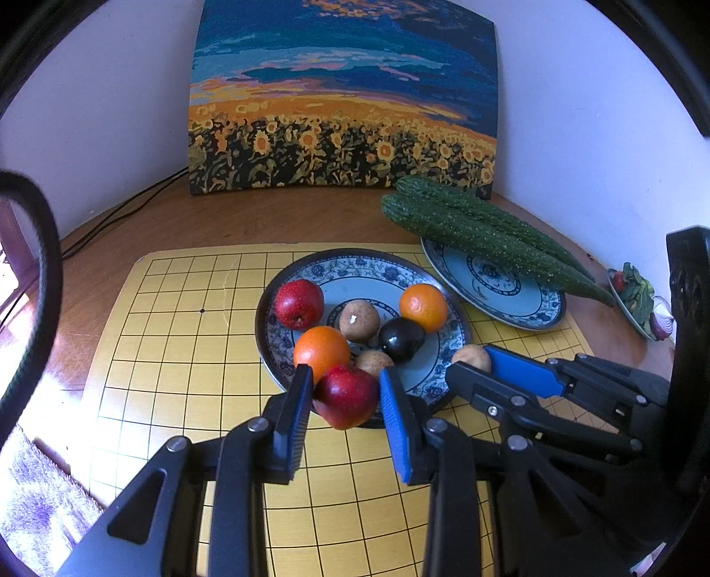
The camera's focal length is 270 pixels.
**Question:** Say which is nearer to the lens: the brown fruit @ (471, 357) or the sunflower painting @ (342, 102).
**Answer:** The brown fruit

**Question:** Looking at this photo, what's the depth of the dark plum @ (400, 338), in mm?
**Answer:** Roughly 158 mm

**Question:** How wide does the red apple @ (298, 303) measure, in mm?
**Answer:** Roughly 31 mm

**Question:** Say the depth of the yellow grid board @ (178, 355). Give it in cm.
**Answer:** Roughly 15.7 cm

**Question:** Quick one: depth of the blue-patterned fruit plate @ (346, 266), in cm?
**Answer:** Roughly 22.4 cm

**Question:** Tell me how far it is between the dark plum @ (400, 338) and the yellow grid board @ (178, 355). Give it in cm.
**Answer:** Roughly 14.6 cm

